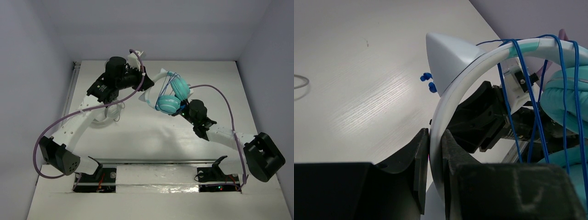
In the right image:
Is pixel (419, 25) nearer than 0.4 meters to the camera or not?
a) Yes b) No
b
From this vantage point, how far off is the white headband located at (452, 94)?
a) 0.069 meters b) 0.121 meters
b
How far off is pixel (490, 97) from whoever took this picture?
a) 0.272 meters b) 0.181 meters
a
